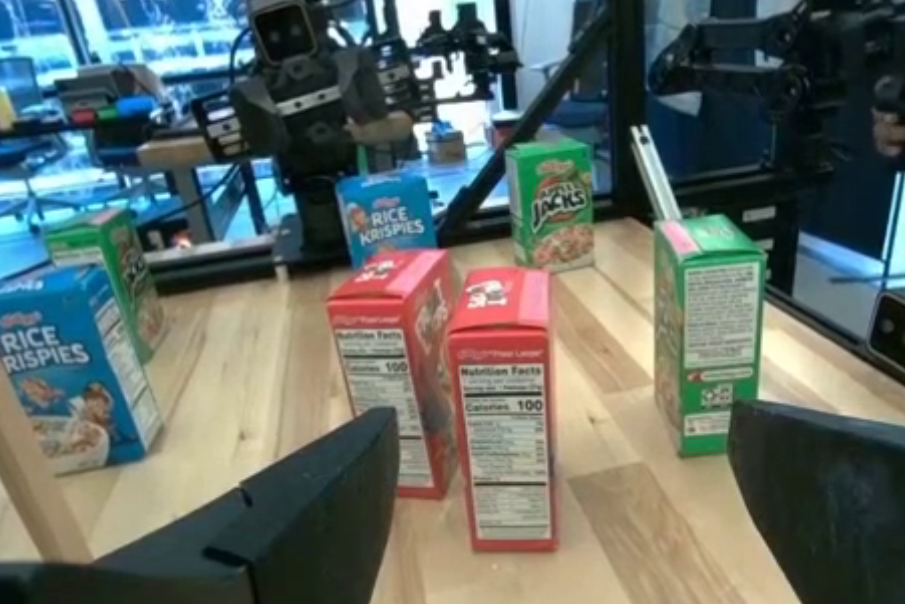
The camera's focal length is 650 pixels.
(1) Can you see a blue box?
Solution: yes
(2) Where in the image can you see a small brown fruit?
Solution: The camera can't see the small brown fruit from here.
